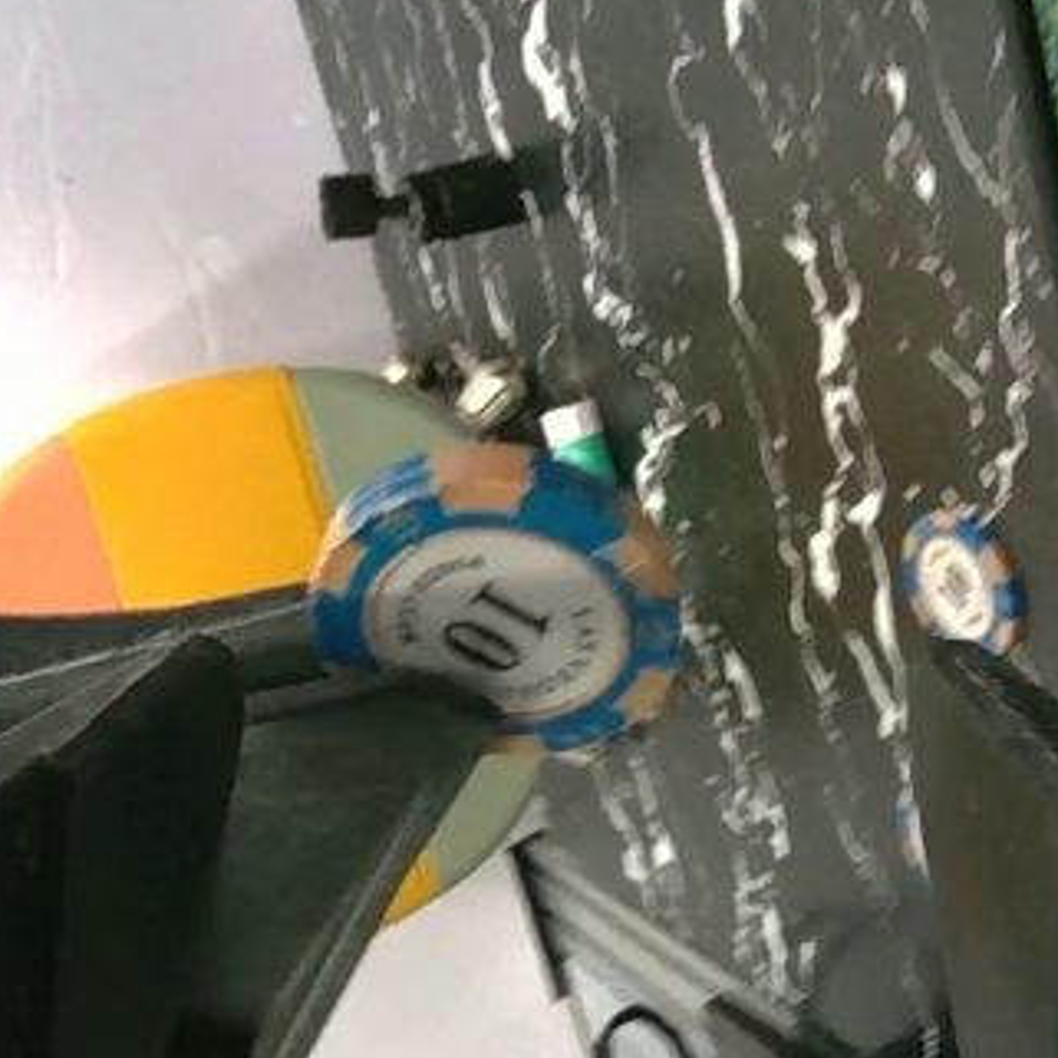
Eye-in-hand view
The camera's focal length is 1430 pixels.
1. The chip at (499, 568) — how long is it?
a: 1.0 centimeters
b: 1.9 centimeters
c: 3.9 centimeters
c
